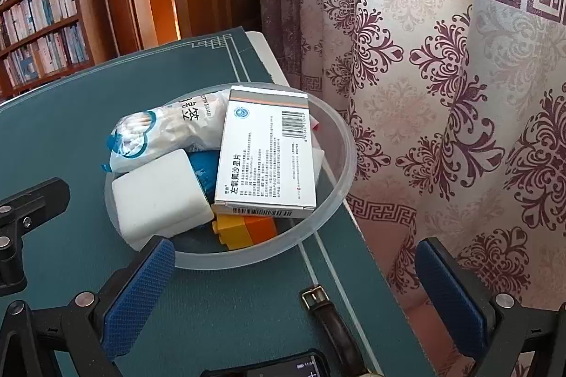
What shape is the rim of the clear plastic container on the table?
Round
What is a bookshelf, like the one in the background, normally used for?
It is normally used for storing and displaying books.
Estimate the distance from the camera to the white medicine box at (267, 155).
19.0 cm
the white medicine box at (267, 155) how wide
6.4 cm
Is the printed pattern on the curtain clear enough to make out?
Yes, the curtain's pattern is clear enough to make out.
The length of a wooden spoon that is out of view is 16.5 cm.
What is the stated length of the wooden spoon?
The wooden spoon's stated length is 16.5 cm.
